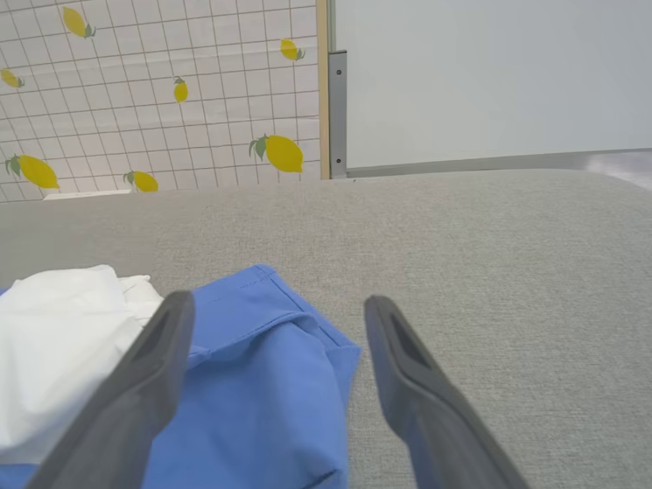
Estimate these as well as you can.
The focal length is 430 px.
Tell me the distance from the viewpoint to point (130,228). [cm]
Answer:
I'd estimate 39.6 centimeters.
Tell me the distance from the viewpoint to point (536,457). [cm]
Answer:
I'd estimate 22.2 centimeters.
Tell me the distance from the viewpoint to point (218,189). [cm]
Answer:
I'd estimate 47.4 centimeters.
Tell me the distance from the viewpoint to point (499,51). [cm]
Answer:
I'd estimate 107.5 centimeters.
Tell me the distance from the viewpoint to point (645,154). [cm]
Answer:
I'd estimate 129.8 centimeters.
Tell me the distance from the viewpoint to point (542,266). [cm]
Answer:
I'd estimate 34.8 centimeters.
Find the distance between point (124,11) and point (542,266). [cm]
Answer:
83.8 centimeters
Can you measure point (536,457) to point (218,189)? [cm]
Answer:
It comes to 37.5 centimeters.
